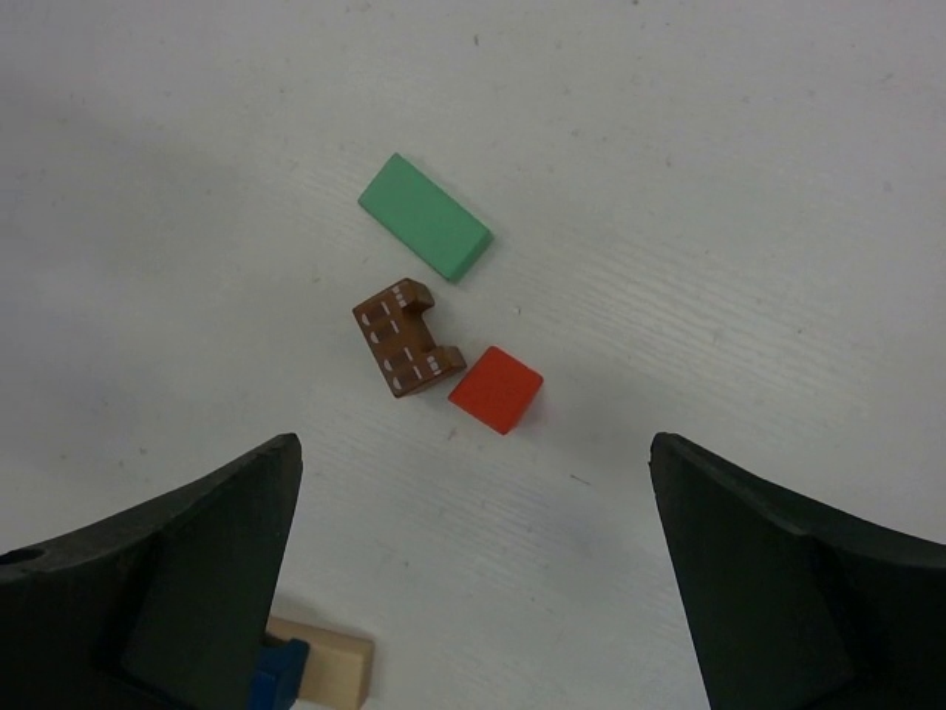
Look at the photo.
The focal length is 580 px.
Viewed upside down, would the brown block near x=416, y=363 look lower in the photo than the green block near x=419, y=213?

no

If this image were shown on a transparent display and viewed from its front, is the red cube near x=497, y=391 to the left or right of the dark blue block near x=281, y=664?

right

